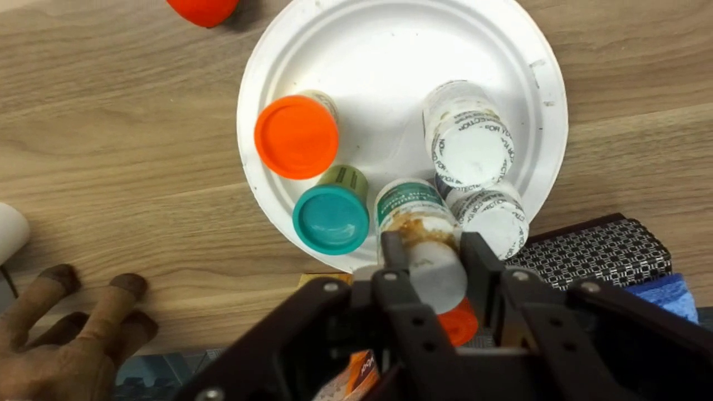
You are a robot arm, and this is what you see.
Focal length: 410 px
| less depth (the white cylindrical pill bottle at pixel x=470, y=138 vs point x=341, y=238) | The white cylindrical pill bottle at pixel x=470, y=138 |
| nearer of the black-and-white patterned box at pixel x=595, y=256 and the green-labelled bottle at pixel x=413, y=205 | The green-labelled bottle |
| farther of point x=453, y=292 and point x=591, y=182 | Point x=591, y=182 |
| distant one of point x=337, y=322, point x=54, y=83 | Point x=54, y=83 |
